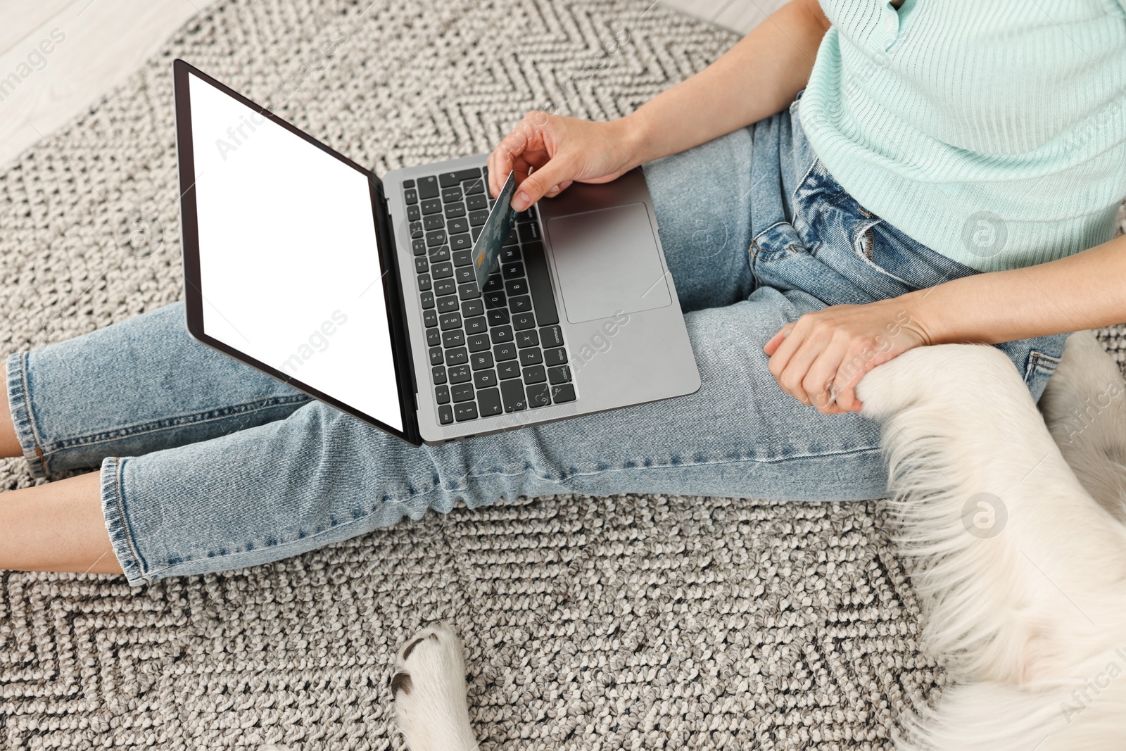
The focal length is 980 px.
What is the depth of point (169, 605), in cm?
87.6
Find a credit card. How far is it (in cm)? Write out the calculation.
Location: (495, 232)
Edge pixels: (478, 287), (514, 174)
Span in pixels = √((514 − 478)² + (287 − 174)²) = 119 px
Real span ≈ 9.0 cm
Distance = focal length × real span / span in pixels = 980 × 9.0 / 119 = 74.1 cm
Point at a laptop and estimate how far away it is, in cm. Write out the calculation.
Location: (416, 285)
Edge pixels: (183, 208), (696, 371)
Span in pixels = √((696 − 183)² + (371 − 208)²) = 538 px
Real span ≈ 40.8 cm
Distance = focal length × real span / span in pixels = 980 × 40.8 / 538 = 74.3 cm
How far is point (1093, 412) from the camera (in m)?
0.815
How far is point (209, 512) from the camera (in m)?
0.742
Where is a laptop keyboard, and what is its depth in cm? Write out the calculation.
Location: (487, 320)
Edge pixels: (442, 174), (518, 410)
Span in pixels = √((518 − 442)² + (410 − 174)²) = 248 px
Real span ≈ 19.4 cm
Distance = focal length × real span / span in pixels = 980 × 19.4 / 248 = 76.7 cm
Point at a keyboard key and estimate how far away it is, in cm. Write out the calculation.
Location: (540, 284)
Edge pixels: (528, 224), (549, 324)
Span in pixels = √((549 − 528)² + (324 − 224)²) = 102 px
Real span ≈ 8.0 cm
Distance = focal length × real span / span in pixels = 980 × 8.0 / 102 = 76.9 cm
